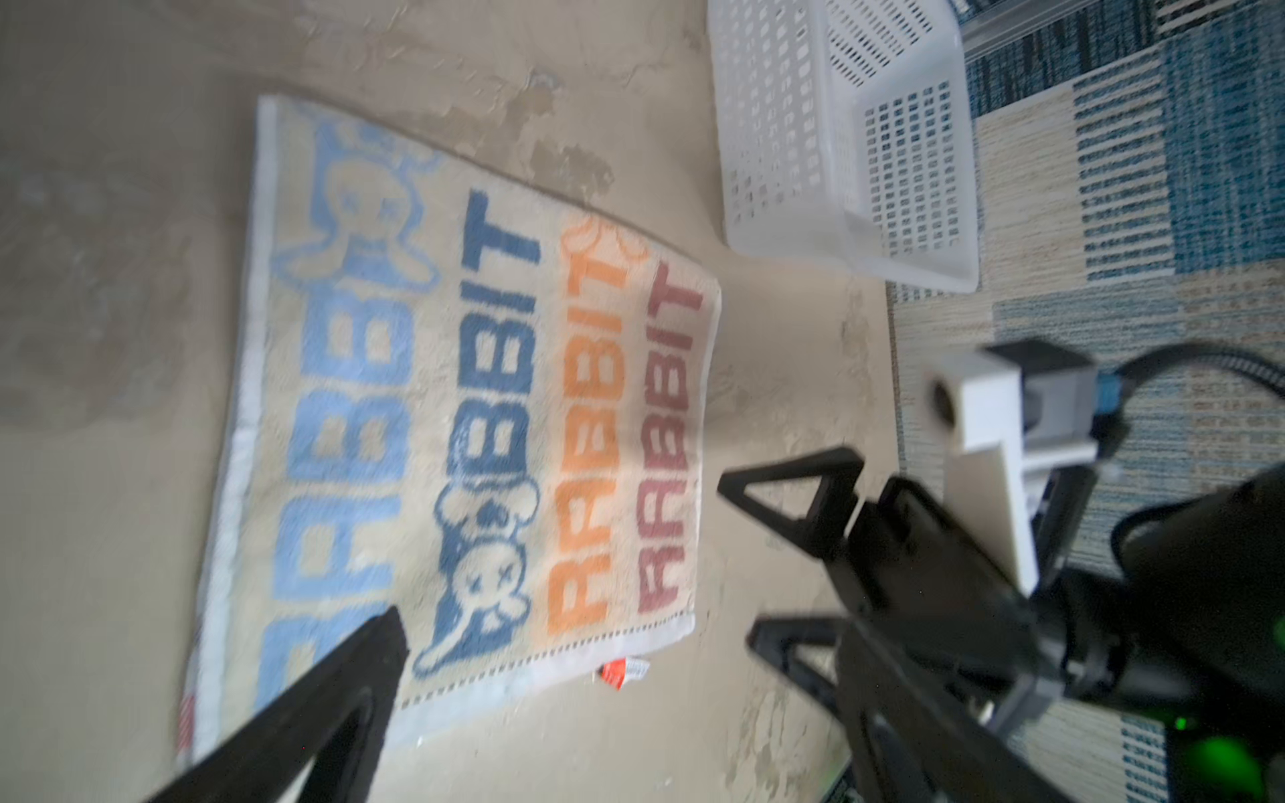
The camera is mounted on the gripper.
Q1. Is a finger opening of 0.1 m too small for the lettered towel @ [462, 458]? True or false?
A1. True.

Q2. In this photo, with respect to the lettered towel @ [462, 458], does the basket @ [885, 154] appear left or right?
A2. Right.

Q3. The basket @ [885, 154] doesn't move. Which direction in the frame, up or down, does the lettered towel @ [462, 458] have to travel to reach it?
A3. Up.

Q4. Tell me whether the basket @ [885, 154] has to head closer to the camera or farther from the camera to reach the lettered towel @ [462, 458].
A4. Closer.

